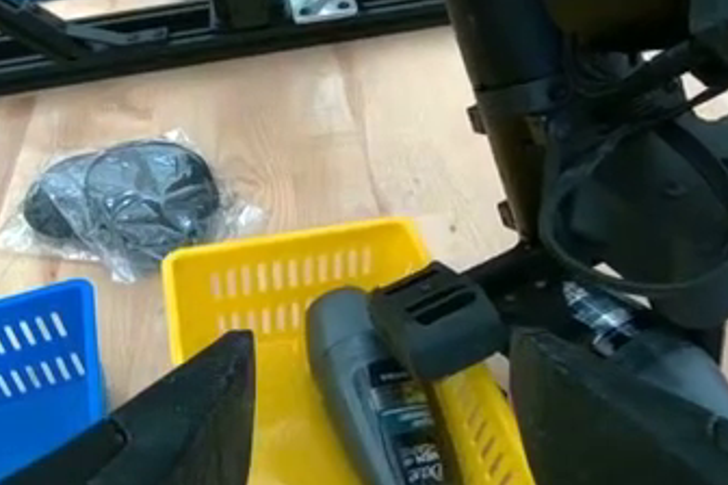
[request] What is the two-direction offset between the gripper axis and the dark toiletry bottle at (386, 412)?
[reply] Right by 1.7 centimeters, then down by 10.2 centimeters
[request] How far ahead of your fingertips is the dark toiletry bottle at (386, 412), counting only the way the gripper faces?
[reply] 13.5 centimeters
